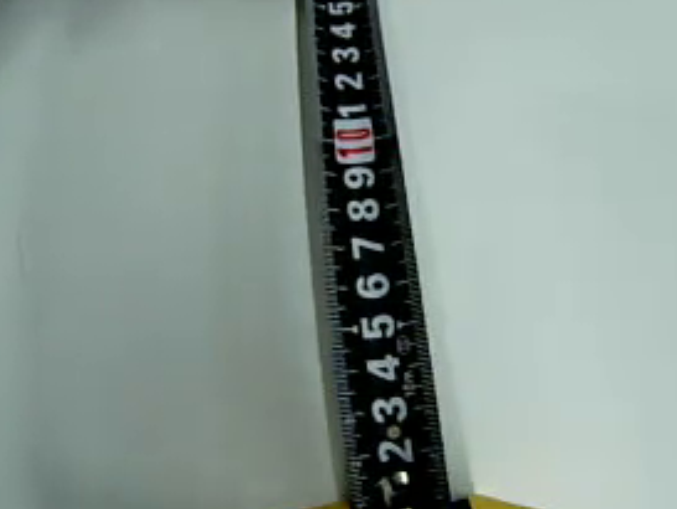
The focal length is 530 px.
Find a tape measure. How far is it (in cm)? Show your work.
Location: (370, 301)
Edge pixels: (313, 235), (407, 221)
Size in pixels = √((407 - 313)² + (235 - 221)²) = 95 px
Real size ≈ 2.2 cm
Depth = focal length × real size / size in pixels = 530 × 2.2 / 95 = 12.3 cm
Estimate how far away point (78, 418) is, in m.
0.128
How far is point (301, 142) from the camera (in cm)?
15.1
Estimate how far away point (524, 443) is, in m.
0.131
